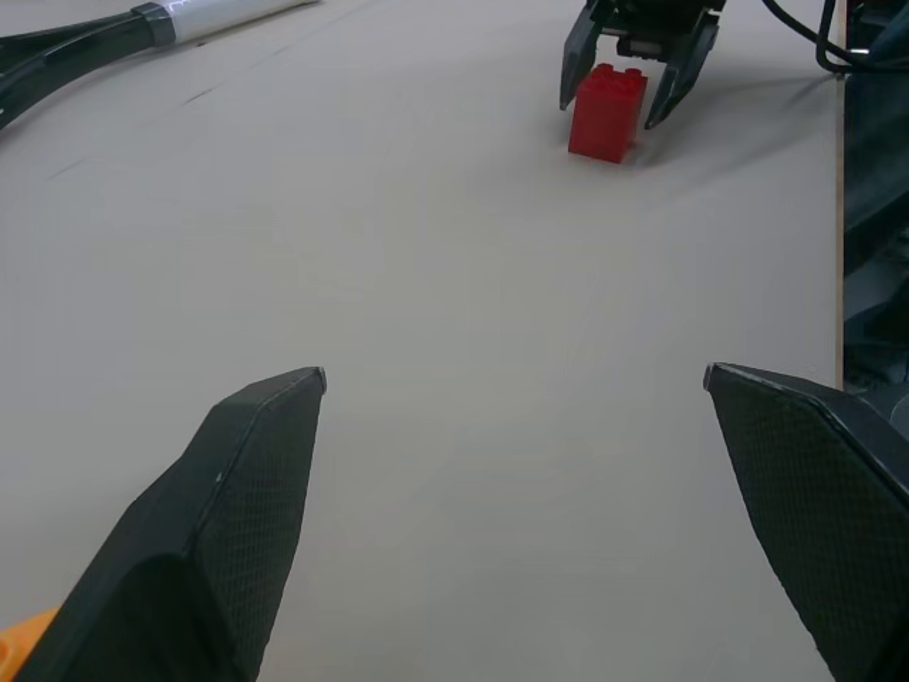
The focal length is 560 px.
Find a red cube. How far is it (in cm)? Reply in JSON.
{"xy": [611, 95], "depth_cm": 28.5}
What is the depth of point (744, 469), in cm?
8.8
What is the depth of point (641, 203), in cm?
26.7
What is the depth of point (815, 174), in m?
0.284
